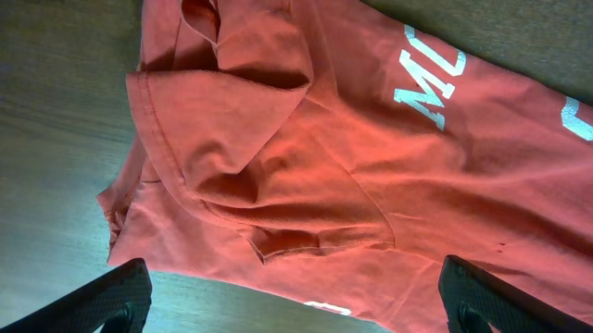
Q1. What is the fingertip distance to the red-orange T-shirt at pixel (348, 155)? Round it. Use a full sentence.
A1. Measured from the fingertips, the red-orange T-shirt at pixel (348, 155) is 0.13 m away.

